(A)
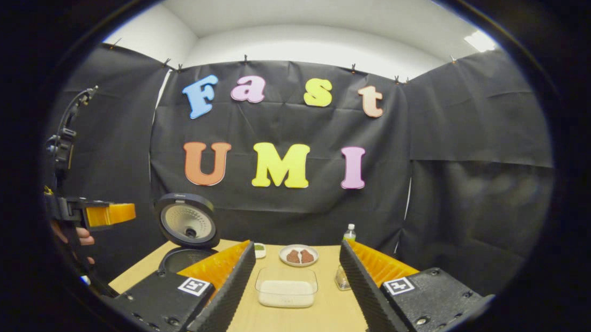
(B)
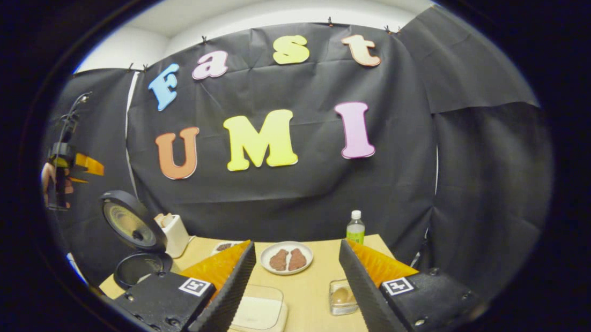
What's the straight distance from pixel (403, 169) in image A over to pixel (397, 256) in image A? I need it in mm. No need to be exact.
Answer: 783
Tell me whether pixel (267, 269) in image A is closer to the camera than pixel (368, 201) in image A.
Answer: Yes.
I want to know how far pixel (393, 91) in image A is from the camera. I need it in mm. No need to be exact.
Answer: 1153
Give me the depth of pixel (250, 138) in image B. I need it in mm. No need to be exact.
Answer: 822
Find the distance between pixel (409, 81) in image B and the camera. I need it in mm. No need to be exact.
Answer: 713
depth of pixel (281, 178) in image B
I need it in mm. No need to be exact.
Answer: 823
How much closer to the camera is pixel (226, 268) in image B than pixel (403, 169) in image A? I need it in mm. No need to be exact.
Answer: 1004
